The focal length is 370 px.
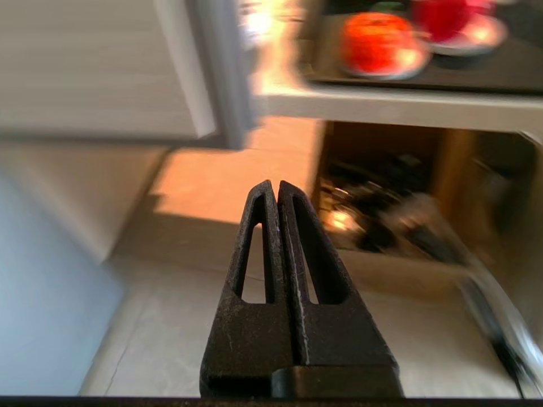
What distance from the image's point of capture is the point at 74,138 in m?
0.496

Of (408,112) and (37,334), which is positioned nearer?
(408,112)

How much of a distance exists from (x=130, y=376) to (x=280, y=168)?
0.885 meters

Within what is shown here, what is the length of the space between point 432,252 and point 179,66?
78.2 centimetres

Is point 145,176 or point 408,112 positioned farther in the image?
point 145,176

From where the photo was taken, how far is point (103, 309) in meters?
1.049

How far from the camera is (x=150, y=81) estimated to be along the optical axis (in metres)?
0.404

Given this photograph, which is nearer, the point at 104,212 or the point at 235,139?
the point at 235,139

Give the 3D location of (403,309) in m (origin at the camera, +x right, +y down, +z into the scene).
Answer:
(0.388, 0.316, 1.113)

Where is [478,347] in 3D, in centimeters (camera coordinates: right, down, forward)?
(57.3, 40.3, 105.1)

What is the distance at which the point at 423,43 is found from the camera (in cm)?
51.4

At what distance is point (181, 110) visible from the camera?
433 millimetres

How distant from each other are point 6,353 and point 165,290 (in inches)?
19.66

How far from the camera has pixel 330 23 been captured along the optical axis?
0.579m

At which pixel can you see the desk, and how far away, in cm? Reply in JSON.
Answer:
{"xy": [425, 107], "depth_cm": 46.5}

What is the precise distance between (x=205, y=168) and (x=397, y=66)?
1.090 meters

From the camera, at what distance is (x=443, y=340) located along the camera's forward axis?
1065 millimetres

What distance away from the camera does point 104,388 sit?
1026mm

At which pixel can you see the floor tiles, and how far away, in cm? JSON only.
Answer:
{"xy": [198, 316], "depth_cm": 113.2}
